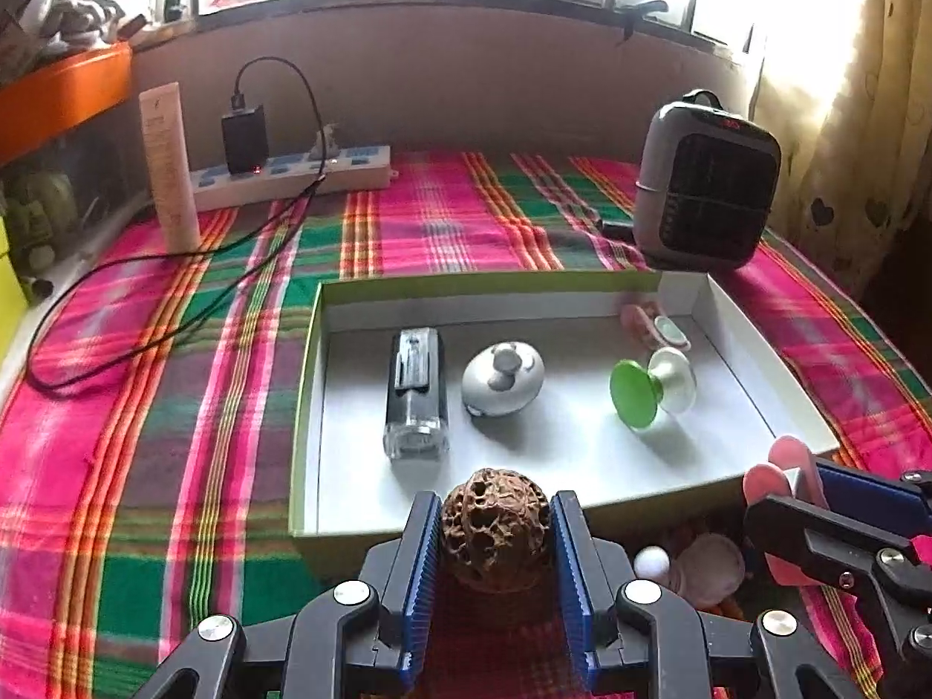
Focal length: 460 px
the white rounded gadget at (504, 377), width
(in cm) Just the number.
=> 3.8
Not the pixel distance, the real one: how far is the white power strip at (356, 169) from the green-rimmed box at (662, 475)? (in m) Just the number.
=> 0.376
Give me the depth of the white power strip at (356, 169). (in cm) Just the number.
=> 38.8
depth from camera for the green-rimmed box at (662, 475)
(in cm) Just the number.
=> 20.0
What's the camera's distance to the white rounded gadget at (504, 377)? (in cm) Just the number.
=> 20.6
